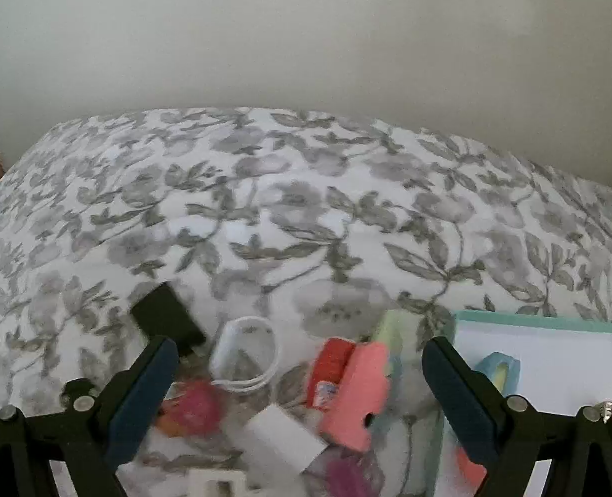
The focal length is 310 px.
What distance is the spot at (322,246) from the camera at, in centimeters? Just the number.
27.0
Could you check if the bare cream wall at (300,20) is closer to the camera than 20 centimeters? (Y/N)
N
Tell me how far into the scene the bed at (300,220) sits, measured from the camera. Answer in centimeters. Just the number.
28.9
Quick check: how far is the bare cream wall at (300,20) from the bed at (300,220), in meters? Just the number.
0.302
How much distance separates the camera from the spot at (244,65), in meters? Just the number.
0.417
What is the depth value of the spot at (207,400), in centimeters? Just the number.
16.5
